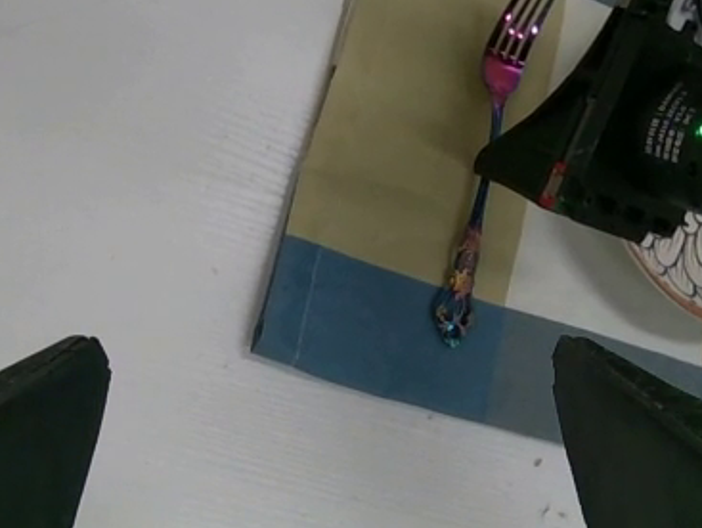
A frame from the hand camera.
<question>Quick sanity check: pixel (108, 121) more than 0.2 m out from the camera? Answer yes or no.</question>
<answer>Yes.</answer>
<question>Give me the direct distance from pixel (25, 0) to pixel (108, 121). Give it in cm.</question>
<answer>Approx. 6.6 cm.</answer>
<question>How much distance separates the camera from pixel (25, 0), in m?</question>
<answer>Approx. 0.347 m.</answer>
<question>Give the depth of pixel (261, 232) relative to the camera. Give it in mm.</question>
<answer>Approx. 372 mm.</answer>
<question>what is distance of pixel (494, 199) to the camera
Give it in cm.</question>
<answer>Approx. 41.3 cm.</answer>
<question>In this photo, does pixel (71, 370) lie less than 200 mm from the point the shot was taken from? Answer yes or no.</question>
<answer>Yes.</answer>
